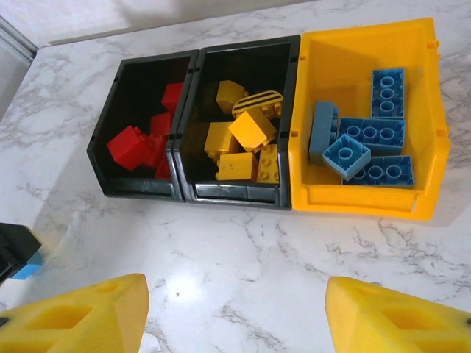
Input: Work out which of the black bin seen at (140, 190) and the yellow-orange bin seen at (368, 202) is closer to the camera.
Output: yellow-orange bin
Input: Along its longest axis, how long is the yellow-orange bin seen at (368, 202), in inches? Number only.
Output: 7.3
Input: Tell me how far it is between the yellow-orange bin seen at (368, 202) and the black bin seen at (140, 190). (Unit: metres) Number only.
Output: 0.251
